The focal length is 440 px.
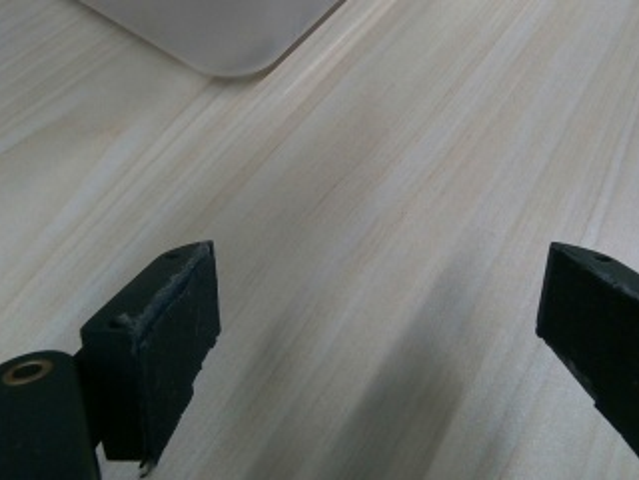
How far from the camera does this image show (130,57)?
0.557ft

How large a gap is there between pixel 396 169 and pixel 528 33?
96 mm

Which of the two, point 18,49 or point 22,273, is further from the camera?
point 18,49

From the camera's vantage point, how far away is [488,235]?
0.466ft

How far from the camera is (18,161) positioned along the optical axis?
0.490ft

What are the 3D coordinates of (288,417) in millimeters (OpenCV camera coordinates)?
(-8, 48, 118)

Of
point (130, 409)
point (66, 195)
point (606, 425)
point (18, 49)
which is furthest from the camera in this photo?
point (18, 49)

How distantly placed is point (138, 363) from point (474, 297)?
10.1cm

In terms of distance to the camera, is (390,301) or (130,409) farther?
(390,301)

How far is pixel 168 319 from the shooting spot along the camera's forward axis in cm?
7.3

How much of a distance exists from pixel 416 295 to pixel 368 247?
0.021m

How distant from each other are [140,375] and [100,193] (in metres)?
0.098

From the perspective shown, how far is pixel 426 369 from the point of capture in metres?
0.124

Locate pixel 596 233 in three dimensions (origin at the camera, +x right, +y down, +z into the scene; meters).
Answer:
(0.095, -0.002, 0.143)

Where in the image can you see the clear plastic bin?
(218, 35)

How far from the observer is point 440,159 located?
0.506ft

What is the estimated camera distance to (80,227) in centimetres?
14.0

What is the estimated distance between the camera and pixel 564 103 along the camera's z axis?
167mm
